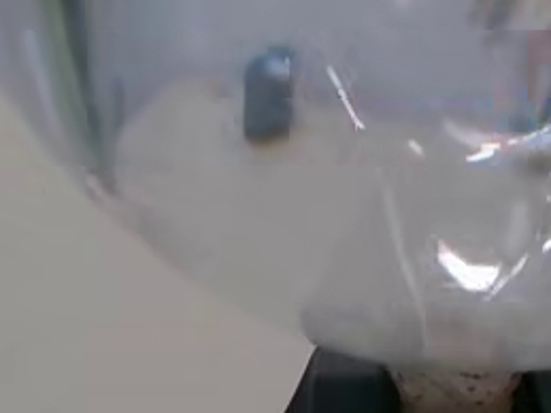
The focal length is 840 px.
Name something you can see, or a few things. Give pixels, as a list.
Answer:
- bowl (462, 37)

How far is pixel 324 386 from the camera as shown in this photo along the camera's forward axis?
0.073 meters

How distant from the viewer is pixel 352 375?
0.244ft

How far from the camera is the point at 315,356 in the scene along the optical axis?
0.259 feet

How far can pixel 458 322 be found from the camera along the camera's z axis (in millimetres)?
78

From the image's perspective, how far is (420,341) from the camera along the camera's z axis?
75 mm
